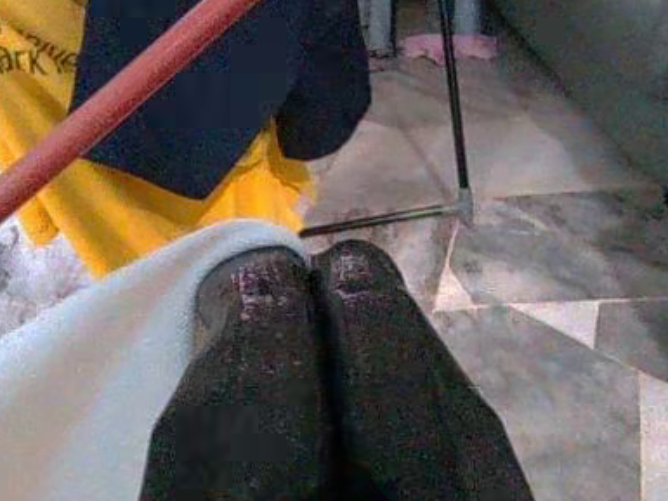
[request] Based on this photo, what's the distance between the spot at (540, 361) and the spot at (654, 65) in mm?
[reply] 479 mm
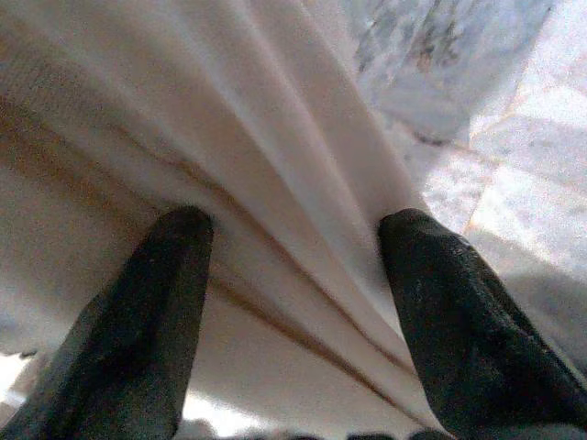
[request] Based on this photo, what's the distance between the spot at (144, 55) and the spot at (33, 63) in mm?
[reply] 22 mm
